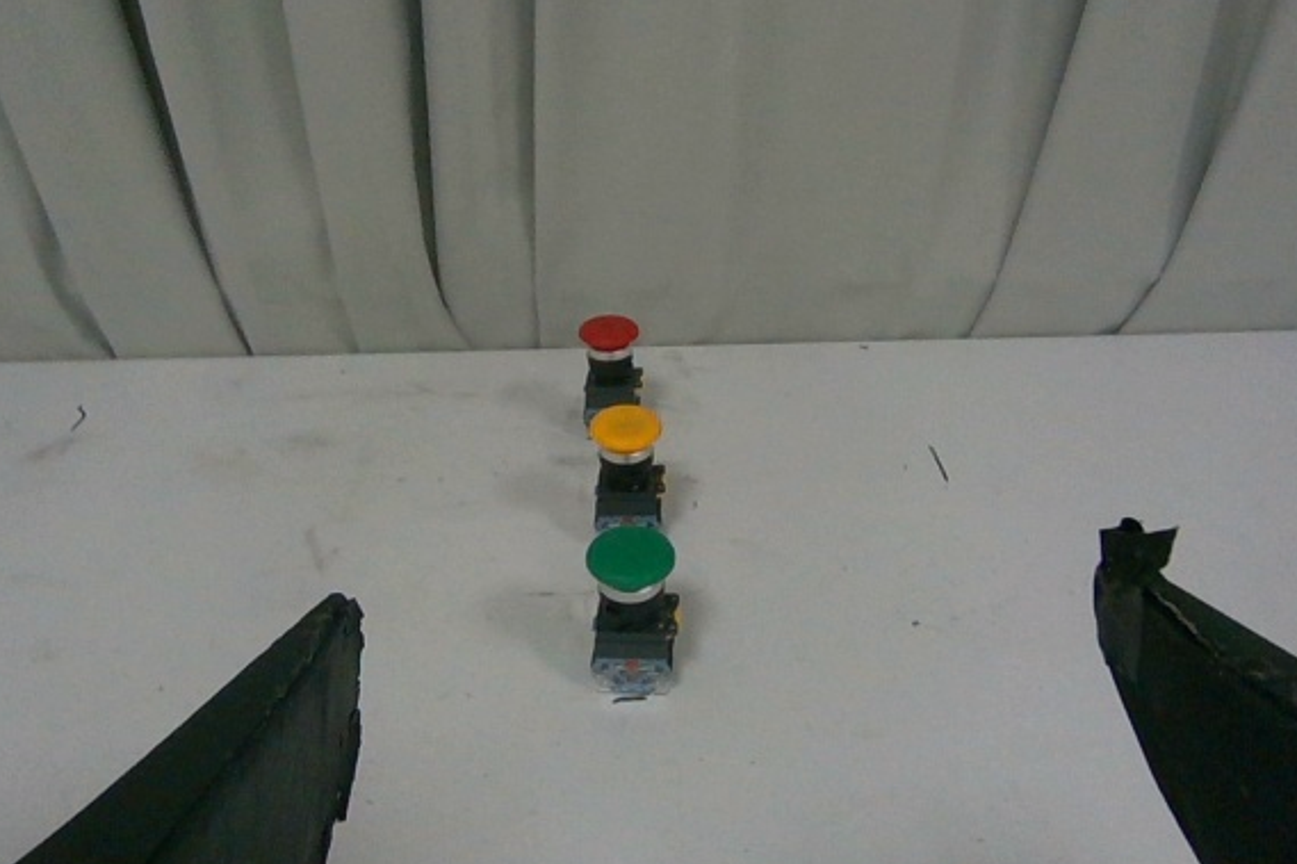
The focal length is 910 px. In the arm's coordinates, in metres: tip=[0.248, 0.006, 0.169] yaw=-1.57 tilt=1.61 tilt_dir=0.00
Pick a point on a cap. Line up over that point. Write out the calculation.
Cap: pixel (627, 559)
Where the gripper would land: below the image
Error right in the image ≈ -0.010 m
Error up in the image ≈ 0.232 m
Image right, in the arm's axes = (cos(yaw), sin(yaw)) = (cos(-1.57), sin(-1.57)) = (0.001, -1.000)
Image up, in the arm's axes = (-sin(yaw), cos(yaw)) = (1.000, 0.001)
Move = error right × image right + error up × image up = -0.010 × (0.001, -1.000) + 0.232 × (1.000, 0.001) = (0.232, 0.010) m
New position = tip + move = (0.248, 0.006) + (0.232, 0.010) = (0.480, 0.016) m
Distance to move = √(0.232² + 0.010²) = 0.232 m
Lined up before the move (within 0.02 m)? 0.232 ≥ 0.02, so no
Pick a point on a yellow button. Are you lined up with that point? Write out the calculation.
Yellow button: pixel (623, 429)
Where the gripper would land: below the image
Error right in the image ≈ -0.012 m
Error up in the image ≈ 0.332 m
Image right, in the arm's axes = (cos(yaw), sin(yaw)) = (cos(-1.57), sin(-1.57)) = (0.001, -1.000)
Image up, in the arm's axes = (-sin(yaw), cos(yaw)) = (1.000, 0.001)
Move = error right × image right + error up × image up = -0.012 × (0.001, -1.000) + 0.332 × (1.000, 0.001) = (0.332, 0.012) m
New position = tip + move = (0.248, 0.006) + (0.332, 0.012) = (0.580, 0.018) m
Distance to move = √(0.332² + 0.012²) = 0.332 m
Lined up (within 0.02 m)? 0.332 ≥ 0.02, so no
